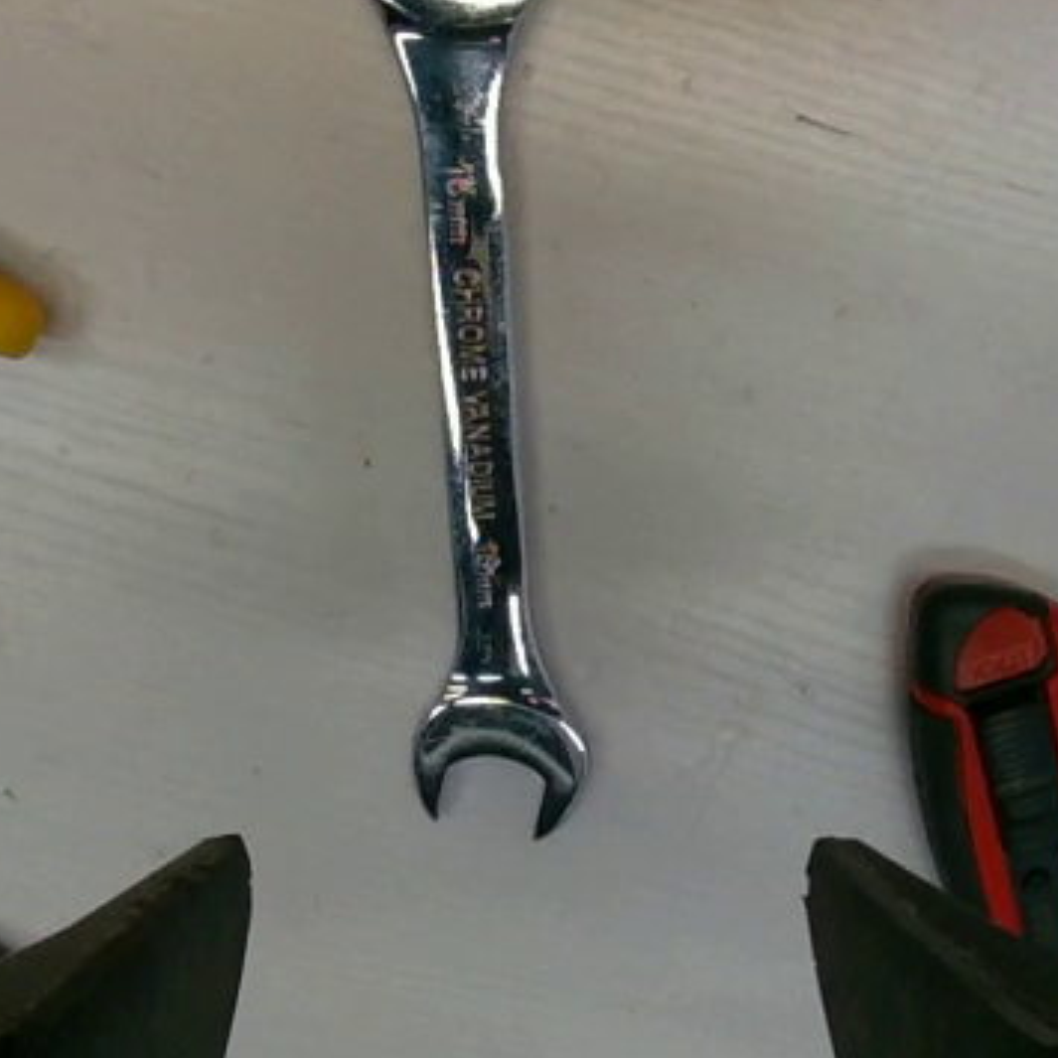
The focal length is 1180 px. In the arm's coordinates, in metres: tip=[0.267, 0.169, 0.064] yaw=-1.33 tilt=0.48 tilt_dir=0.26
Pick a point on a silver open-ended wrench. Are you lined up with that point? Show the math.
Silver open-ended wrench: at (448, 10)
Going straight down, the gripper lands at: (530, 667)
Error right in the picture ≈ -0.012 m
Error up in the picture ≈ 0.108 m
Picture right, in the arm's axes = (cos(yaw), sin(yaw)) = (cos(-1.33), sin(-1.33)) = (0.238, -0.971)
Picture up, in the arm's axes = (-sin(yaw), cos(yaw)) = (0.971, 0.238)
Move = error right × picture right + error up × picture up = -0.012 × (0.238, -0.971) + 0.108 × (0.971, 0.238) = (0.102, 0.037) m
New position = tip + move = (0.267, 0.169) + (0.102, 0.037) = (0.369, 0.206) m
Length of the move = √(0.102² + 0.037²) = 0.109 m
Lined up (within 0.02 m)? 0.109 ≥ 0.02, so no
